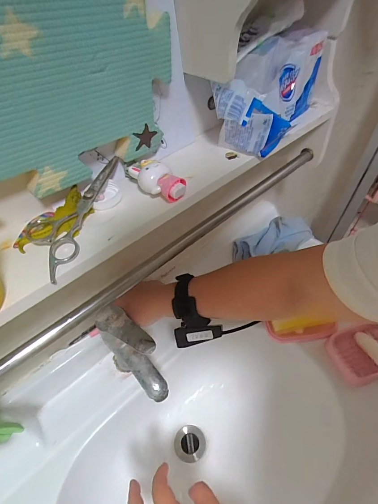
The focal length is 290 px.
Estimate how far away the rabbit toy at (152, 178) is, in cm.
31.7
